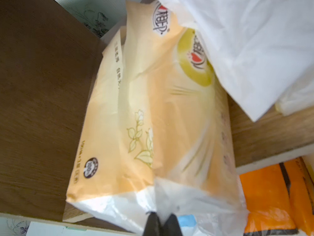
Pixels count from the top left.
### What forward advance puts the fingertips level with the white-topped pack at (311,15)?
Roughly 14 mm.

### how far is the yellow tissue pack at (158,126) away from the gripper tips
42 mm from the fingertips.

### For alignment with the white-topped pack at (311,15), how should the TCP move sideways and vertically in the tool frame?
Jog 51 mm right and 81 mm up.

